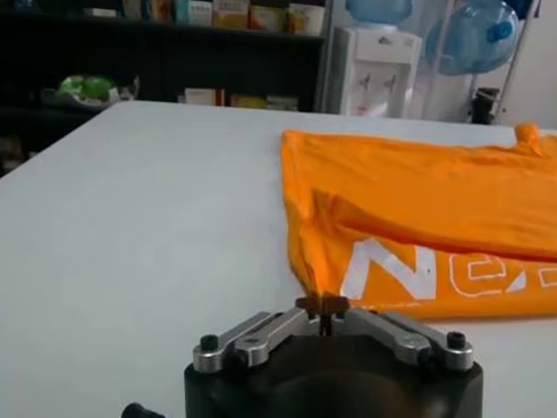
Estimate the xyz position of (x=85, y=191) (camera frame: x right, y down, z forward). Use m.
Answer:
(-0.172, -0.015, 0.343)

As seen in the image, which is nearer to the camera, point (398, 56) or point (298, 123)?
point (298, 123)

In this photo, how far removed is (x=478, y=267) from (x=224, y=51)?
1678 mm

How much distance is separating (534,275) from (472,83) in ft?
6.096

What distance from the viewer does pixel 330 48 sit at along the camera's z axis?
160.0 centimetres

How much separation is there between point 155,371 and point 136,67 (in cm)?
181.2

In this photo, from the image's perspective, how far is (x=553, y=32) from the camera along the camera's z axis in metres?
1.735

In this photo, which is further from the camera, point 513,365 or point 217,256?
point 217,256

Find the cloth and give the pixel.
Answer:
[317,245]

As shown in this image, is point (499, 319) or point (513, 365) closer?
point (513, 365)

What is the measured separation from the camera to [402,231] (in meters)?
0.292

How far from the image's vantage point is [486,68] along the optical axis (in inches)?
56.72

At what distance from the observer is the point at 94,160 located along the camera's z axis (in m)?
0.401

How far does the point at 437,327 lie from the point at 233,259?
0.141 meters

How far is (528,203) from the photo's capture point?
36.8cm

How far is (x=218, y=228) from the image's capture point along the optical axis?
0.299 metres

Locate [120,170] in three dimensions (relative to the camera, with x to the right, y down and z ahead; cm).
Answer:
(-15.7, -3.8, 38.3)

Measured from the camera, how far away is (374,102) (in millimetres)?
1536
